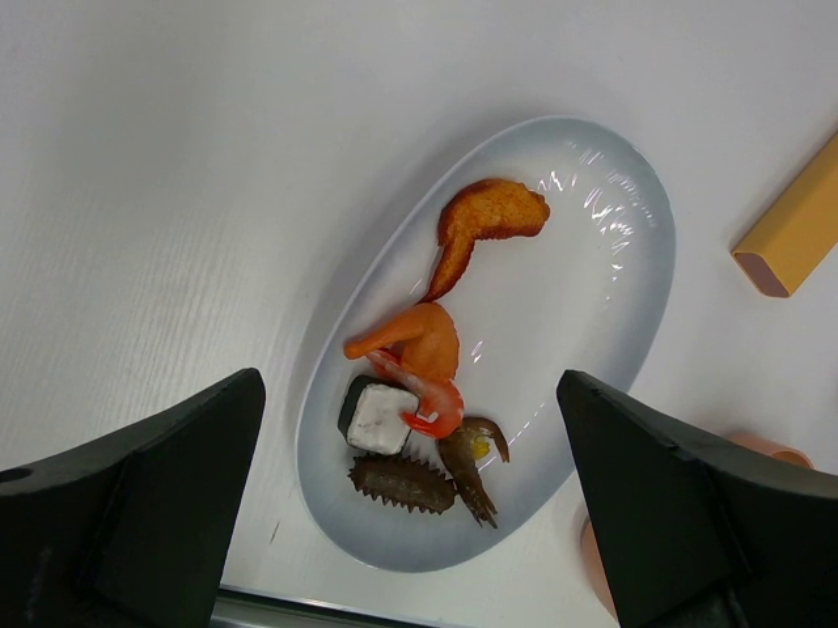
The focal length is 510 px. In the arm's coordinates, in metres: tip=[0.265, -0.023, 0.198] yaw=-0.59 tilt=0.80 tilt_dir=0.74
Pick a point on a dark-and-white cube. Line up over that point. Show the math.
Dark-and-white cube: at (377, 416)
Where the gripper would land: (351, 324)
Gap right in the picture ≈ 0.015 m
Gap up in the picture ≈ -0.055 m
Picture right, in the arm's axes = (cos(yaw), sin(yaw)) = (cos(-0.59), sin(-0.59)) = (0.831, -0.556)
Picture up, in the arm's axes = (-sin(yaw), cos(yaw)) = (0.556, 0.831)
Move = gap right × picture right + gap up × picture up = 0.015 × (0.831, -0.556) + (-0.055) × (0.556, 0.831) = (-0.018, -0.054) m
New position = tip + move = (0.265, -0.023) + (-0.018, -0.054) = (0.247, -0.077) m
Distance to move = √((-0.018)² + (-0.054)²) = 0.057 m
Lined up already (within 0.02 m)? 0.057 ≥ 0.02, so no
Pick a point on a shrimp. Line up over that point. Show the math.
Shrimp: at (426, 353)
Where the gripper would land: (351, 324)
Gap right in the picture ≈ 0.045 m
Gap up in the picture ≈ -0.018 m
Picture right, in the arm's axes = (cos(yaw), sin(yaw)) = (cos(-0.59), sin(-0.59)) = (0.831, -0.556)
Picture up, in the arm's axes = (-sin(yaw), cos(yaw)) = (0.556, 0.831)
Move = gap right × picture right + gap up × picture up = 0.045 × (0.831, -0.556) + (-0.018) × (0.556, 0.831) = (0.027, -0.040) m
New position = tip + move = (0.265, -0.023) + (0.027, -0.040) = (0.292, -0.063) m
Distance to move = √(0.027² + (-0.040)²) = 0.048 m
Lined up already (within 0.02 m)? 0.048 ≥ 0.02, so no
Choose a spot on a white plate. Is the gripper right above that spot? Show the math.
White plate: at (602, 262)
Where the gripper would land: (351, 324)
Gap right in the picture ≈ 0.175 m
Gap up in the picture ≈ 0.042 m
Picture right, in the arm's axes = (cos(yaw), sin(yaw)) = (cos(-0.59), sin(-0.59)) = (0.831, -0.556)
Picture up, in the arm's axes = (-sin(yaw), cos(yaw)) = (0.556, 0.831)
Move = gap right × picture right + gap up × picture up = 0.175 × (0.831, -0.556) + 0.042 × (0.556, 0.831) = (0.169, -0.062) m
New position = tip + move = (0.265, -0.023) + (0.169, -0.062) = (0.434, -0.085) m
Distance to move = √(0.169² + (-0.062)²) = 0.180 m
Lined up (within 0.02 m)? 0.180 ≥ 0.02, so no
